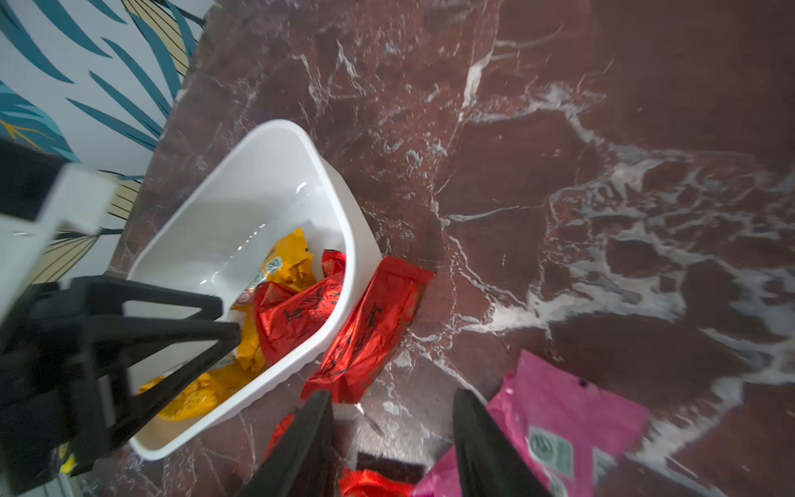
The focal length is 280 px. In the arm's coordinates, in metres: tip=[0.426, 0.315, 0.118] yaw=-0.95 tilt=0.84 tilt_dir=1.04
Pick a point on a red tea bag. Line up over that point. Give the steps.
Red tea bag: at (374, 326)
Where the gripper would land: (455, 370)
Error right in the image ≈ -0.042 m
Error up in the image ≈ 0.025 m
Image right, in the arm's axes = (cos(yaw), sin(yaw)) = (cos(-0.95), sin(-0.95)) = (0.582, -0.813)
Image up, in the arm's axes = (-sin(yaw), cos(yaw)) = (0.813, 0.582)
Move = error right * image right + error up * image up = -0.042 * (0.582, -0.813) + 0.025 * (0.813, 0.582) = (-0.004, 0.049) m
Target = tip + move = (0.426, 0.315) + (-0.004, 0.049) = (0.422, 0.364) m
Length of the move = sqrt((-0.004)^2 + 0.049^2) = 0.049 m
Lined up before the move (within 0.02 m)? 0.049 >= 0.02, so no
